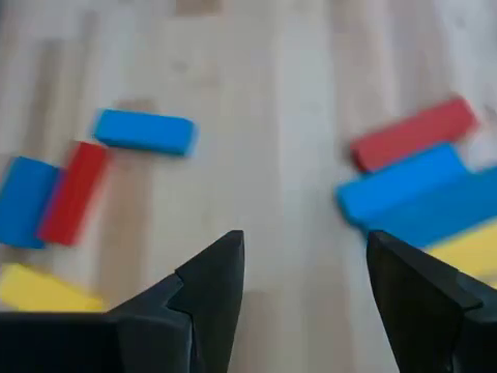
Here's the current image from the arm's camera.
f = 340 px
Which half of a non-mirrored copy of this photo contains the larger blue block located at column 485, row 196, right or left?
right

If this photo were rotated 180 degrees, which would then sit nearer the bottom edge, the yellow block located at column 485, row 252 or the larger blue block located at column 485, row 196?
the larger blue block

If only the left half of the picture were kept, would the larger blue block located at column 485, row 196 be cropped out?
yes

